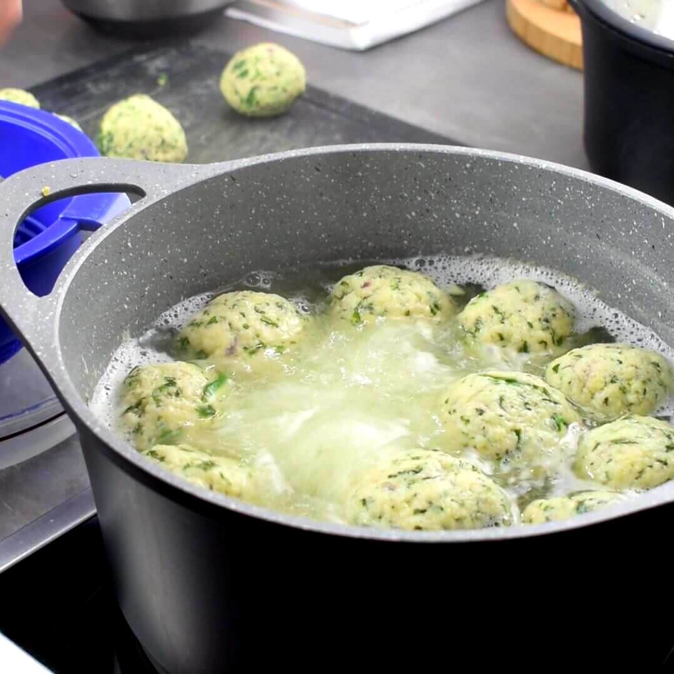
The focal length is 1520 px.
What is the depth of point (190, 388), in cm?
64.2
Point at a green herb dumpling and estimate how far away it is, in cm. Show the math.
Pixel: (428, 494)
Endpoints: (350, 492), (510, 499)
Span in the image = √((510 − 350)² + (499 − 492)²) = 160 px
Physical span ≈ 6.0 cm
Distance from the camera = focal length × physical span ÷ span in the image = 1520 × 6.0 ÷ 160 = 57.0 cm
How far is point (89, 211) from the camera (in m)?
0.705
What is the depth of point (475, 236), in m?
0.683
